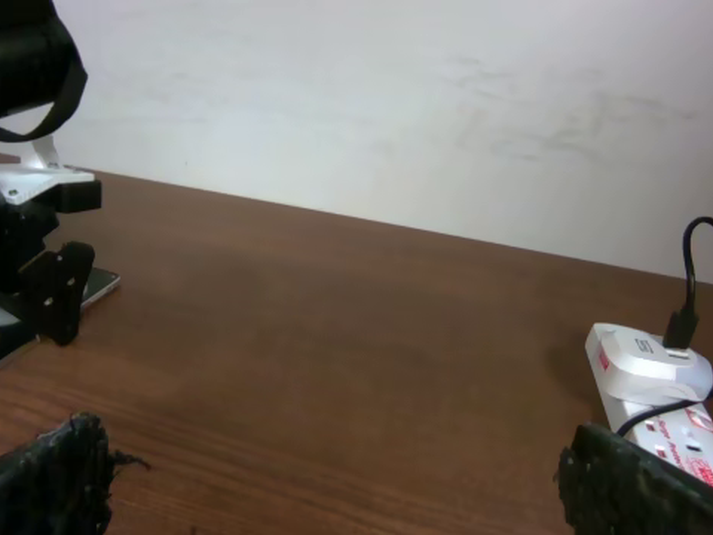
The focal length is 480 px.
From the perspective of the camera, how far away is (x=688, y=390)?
0.335 meters

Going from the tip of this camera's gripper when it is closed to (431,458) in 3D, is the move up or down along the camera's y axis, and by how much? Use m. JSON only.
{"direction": "down", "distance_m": 0.086}

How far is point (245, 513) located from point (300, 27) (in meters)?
0.502

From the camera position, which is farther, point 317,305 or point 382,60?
point 382,60

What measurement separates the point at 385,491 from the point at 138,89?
0.579m

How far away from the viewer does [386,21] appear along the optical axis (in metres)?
0.531

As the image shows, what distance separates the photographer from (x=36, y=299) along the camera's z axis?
321 mm

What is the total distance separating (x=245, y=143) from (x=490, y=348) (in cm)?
40.4

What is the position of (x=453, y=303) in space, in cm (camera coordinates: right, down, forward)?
(9.5, 3.6, 47.4)

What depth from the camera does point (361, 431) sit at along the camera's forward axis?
1.045 ft

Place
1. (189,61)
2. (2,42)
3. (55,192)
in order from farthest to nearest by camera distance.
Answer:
(189,61), (55,192), (2,42)

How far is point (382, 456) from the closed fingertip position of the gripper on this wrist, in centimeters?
22.5

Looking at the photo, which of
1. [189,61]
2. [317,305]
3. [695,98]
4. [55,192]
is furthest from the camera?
[189,61]

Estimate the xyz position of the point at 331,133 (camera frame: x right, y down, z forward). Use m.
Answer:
(-0.030, -0.167, 0.597)

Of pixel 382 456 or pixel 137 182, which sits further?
pixel 137 182

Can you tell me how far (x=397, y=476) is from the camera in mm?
292

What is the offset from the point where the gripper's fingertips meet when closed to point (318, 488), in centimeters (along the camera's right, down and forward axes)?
(-1.9, 9.3, 18.3)

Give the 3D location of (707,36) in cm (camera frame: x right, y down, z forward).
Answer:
(35.0, -23.0, 48.6)

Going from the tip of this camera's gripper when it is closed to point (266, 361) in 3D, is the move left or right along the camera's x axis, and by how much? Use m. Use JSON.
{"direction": "left", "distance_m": 0.066}

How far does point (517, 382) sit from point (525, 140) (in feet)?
0.994

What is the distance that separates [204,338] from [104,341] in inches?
2.95

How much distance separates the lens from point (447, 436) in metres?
0.324

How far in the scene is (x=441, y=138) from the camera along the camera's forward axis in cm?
57.5

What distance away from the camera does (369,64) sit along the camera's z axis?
0.554m

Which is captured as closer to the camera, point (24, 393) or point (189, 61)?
point (24, 393)

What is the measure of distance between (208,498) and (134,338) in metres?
0.161

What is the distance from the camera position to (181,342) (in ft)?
1.235
